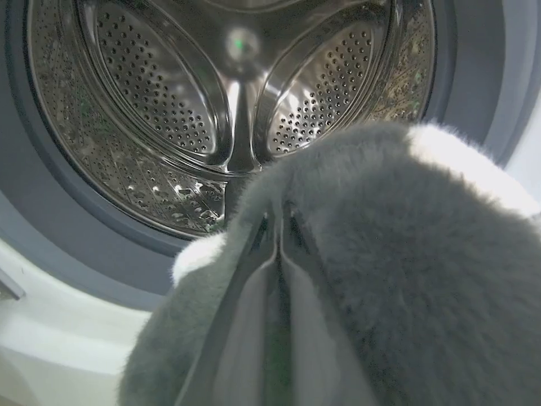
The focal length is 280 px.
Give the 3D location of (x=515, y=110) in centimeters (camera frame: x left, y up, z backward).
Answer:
(-13.8, 5.2, -14.2)

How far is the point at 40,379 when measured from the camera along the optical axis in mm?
278

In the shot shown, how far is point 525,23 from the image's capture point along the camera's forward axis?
0.115 m

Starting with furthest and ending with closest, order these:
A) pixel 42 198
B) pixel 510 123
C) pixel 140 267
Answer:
pixel 140 267, pixel 42 198, pixel 510 123

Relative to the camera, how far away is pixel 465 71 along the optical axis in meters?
0.150

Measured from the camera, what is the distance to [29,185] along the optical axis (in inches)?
7.14

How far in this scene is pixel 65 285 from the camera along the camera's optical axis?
22.0 centimetres

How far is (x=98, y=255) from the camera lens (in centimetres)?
21.8

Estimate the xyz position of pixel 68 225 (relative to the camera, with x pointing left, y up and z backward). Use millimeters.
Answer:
(149, -17, -206)

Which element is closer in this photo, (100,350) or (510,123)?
(510,123)

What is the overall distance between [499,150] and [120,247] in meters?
0.289

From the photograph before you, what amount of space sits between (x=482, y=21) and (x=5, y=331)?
390 millimetres

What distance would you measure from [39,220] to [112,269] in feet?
0.201

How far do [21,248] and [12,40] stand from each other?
134mm

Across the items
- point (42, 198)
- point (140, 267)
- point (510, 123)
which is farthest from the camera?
point (140, 267)

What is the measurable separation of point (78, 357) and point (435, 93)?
368 mm

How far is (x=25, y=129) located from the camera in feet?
0.616

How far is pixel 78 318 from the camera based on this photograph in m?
0.245

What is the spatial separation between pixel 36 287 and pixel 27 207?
0.262ft

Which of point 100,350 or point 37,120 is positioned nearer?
point 37,120

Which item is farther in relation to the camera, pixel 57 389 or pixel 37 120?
pixel 57 389

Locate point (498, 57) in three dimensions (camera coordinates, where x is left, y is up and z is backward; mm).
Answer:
(-117, 75, -128)

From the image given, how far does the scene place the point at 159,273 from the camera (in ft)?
0.823
